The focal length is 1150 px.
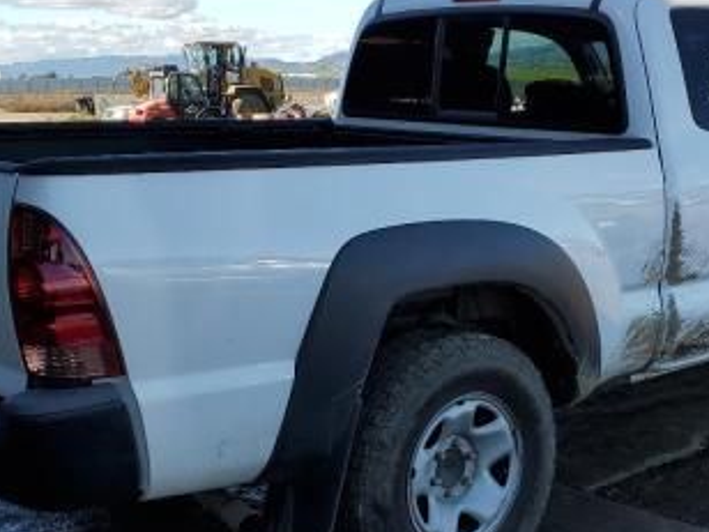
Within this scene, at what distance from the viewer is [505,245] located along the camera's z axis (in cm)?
335

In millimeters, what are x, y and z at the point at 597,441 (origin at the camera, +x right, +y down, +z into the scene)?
(1079, 777, 5032)

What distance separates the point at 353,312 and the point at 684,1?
2047 millimetres

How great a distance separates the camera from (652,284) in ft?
12.9

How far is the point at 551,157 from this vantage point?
11.6 feet

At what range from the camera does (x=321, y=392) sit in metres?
2.99

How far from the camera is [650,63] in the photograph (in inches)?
157

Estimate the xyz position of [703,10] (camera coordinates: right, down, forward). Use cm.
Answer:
(131, -96, 429)

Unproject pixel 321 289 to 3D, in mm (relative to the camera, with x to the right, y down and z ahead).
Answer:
(-84, 60, 2963)

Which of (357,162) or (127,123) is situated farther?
(127,123)

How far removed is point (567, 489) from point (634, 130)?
4.74 ft

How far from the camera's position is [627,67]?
3.98 metres

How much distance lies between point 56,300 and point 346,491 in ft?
3.33

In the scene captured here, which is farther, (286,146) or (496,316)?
(286,146)

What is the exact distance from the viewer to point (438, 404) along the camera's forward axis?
3.30 m

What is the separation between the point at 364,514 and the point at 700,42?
2237 millimetres

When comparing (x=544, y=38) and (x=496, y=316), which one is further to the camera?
(x=544, y=38)

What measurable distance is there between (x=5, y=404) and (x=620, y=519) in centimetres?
238

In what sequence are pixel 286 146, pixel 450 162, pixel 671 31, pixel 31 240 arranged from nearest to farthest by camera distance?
pixel 31 240, pixel 450 162, pixel 671 31, pixel 286 146

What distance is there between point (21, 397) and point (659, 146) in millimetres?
2294

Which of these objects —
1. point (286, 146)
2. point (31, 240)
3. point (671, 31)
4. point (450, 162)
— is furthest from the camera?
point (286, 146)

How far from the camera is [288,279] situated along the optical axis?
2900mm

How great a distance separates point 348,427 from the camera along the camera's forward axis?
10.0ft
